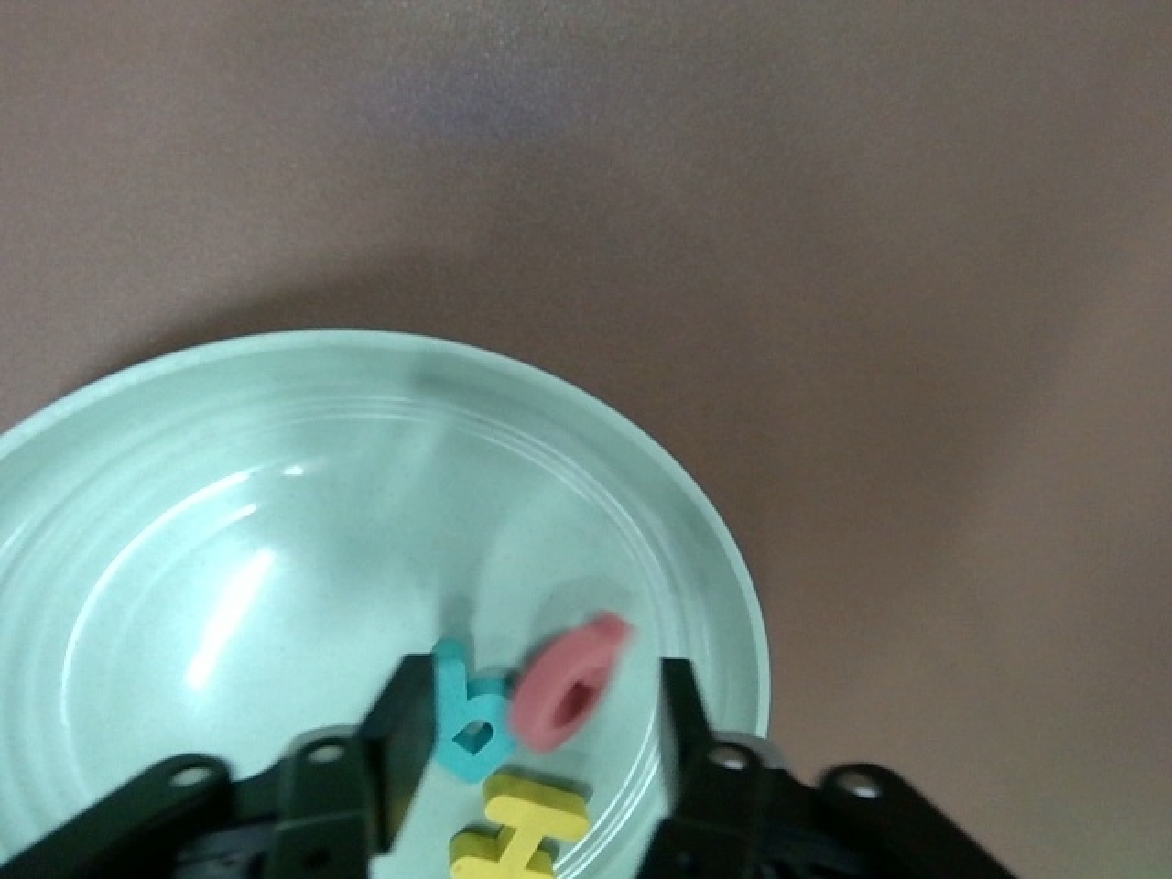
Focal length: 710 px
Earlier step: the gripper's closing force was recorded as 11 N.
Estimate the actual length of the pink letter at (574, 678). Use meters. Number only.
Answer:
0.039
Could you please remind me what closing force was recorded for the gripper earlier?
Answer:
11 N
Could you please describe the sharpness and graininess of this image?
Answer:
Slightly blurry and grainy
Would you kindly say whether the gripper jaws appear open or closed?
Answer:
Open
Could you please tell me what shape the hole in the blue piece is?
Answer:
Diamond-like
